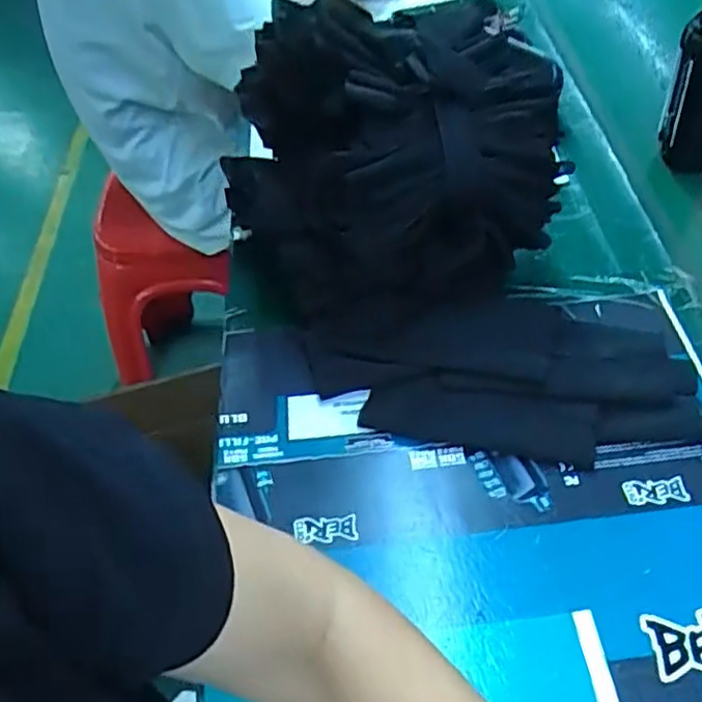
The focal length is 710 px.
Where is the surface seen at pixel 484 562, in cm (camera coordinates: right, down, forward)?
(8.6, 13.5, 44.2)

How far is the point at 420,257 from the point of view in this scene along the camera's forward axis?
20.40 inches

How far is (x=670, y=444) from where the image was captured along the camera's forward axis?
0.484 meters

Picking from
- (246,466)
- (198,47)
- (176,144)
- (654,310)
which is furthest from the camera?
(176,144)

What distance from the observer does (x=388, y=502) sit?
1.554ft

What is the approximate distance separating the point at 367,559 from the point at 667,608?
18.5 cm

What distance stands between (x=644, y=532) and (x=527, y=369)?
138mm

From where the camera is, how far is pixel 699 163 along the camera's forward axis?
70.3 cm

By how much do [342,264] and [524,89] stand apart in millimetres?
179

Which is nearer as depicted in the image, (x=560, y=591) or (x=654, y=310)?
(x=560, y=591)

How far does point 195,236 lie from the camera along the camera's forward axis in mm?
1071

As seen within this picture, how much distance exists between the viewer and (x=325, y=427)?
525 mm

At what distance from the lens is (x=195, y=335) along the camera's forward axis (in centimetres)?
156.7

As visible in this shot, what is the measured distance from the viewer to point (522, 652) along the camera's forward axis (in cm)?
40.2

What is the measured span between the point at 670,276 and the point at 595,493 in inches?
8.82

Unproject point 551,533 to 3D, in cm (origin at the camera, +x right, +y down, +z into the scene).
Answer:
(13.1, 12.0, 45.1)

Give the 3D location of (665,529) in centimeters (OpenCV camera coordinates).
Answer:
(20.5, 11.6, 44.3)

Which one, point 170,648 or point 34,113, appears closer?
point 170,648

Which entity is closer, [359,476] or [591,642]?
[591,642]

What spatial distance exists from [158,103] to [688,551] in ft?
2.607

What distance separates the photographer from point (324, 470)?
0.501 meters

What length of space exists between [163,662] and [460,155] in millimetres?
351

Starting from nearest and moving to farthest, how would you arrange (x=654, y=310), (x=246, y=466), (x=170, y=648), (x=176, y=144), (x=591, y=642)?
1. (x=170, y=648)
2. (x=591, y=642)
3. (x=246, y=466)
4. (x=654, y=310)
5. (x=176, y=144)
